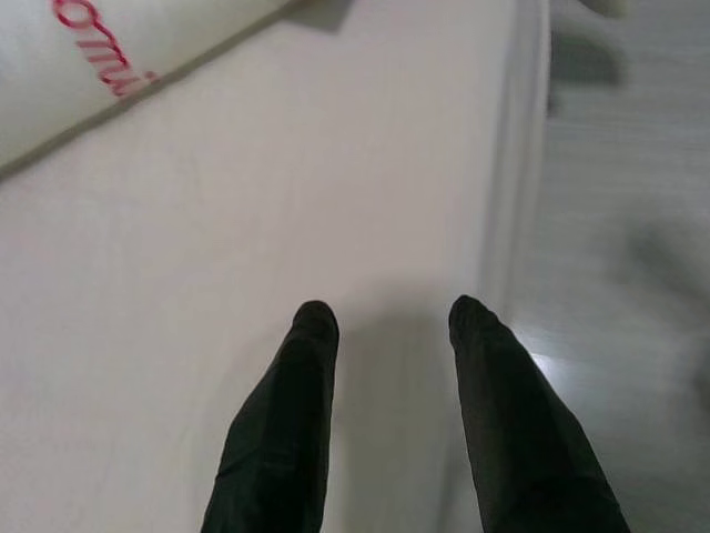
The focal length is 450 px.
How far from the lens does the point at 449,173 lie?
0.247 m

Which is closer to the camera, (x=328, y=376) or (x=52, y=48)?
(x=328, y=376)

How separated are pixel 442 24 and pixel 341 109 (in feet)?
0.263

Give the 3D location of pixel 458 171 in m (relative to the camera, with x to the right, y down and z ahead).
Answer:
(0.055, -0.051, 0.246)

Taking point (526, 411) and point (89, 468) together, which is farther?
point (89, 468)

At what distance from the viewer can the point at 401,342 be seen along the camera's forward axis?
22.7 cm

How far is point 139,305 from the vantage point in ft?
0.871

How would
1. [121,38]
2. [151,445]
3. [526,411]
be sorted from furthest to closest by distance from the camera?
1. [121,38]
2. [151,445]
3. [526,411]

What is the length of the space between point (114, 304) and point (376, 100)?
199mm

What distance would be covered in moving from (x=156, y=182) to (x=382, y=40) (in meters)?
0.167

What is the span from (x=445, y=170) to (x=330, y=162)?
66 mm

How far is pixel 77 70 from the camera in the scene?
0.936ft

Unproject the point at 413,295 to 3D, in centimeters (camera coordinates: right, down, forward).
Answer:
(2.9, 1.6, 23.2)

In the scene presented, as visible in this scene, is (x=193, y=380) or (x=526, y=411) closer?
(x=526, y=411)

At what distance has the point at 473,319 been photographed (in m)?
0.092

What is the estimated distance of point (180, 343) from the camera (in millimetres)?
253

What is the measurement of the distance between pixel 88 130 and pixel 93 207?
0.059m

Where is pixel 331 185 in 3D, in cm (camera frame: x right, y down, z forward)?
(-1.5, -4.5, 25.8)

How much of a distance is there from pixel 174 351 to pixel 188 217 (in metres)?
0.081

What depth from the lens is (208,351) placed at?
24.8 centimetres

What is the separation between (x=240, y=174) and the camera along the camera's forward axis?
0.898ft

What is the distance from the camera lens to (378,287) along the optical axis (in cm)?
23.7

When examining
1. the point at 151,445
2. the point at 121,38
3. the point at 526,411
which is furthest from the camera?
the point at 121,38
